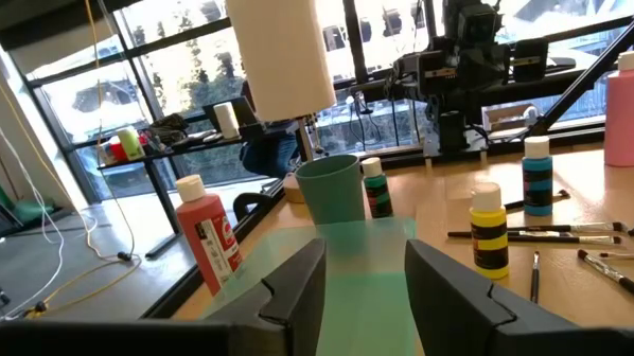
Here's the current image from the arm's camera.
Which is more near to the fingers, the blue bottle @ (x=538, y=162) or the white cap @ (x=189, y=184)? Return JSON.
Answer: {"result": "white cap"}
